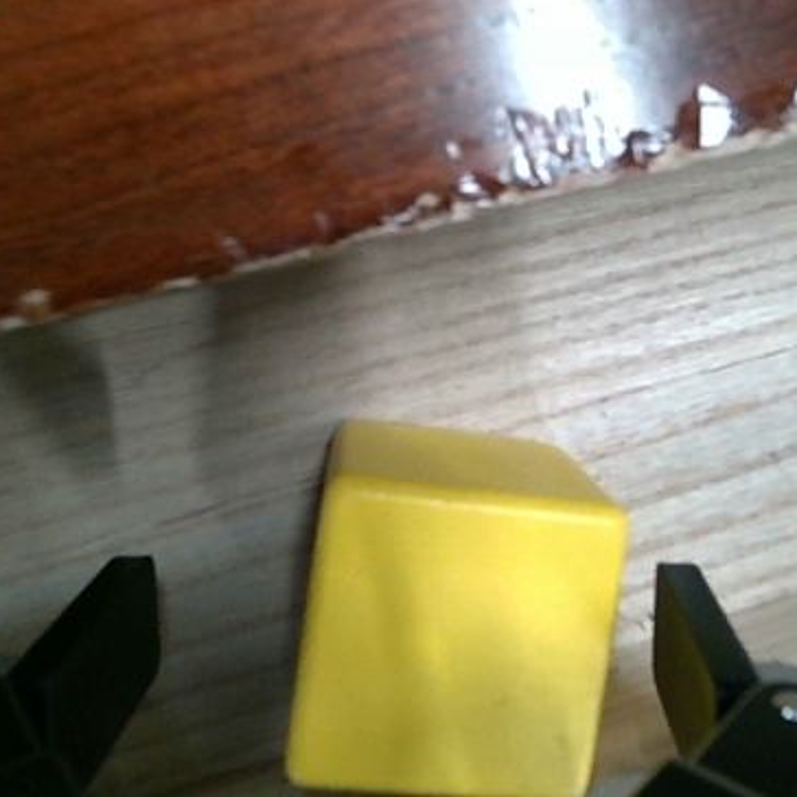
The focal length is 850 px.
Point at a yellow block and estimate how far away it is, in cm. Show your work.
Location: (471, 550)
Edge pixels: (310, 599), (609, 640)
Span in the image = √((609 − 310)² + (640 − 599)²) = 302 px
Actual span ≈ 4.9 cm
Depth = focal length × actual span / span in the image = 850 × 4.9 / 302 = 13.8 cm
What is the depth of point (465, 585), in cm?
13.6
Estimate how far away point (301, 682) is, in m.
0.134
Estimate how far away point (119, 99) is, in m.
0.085
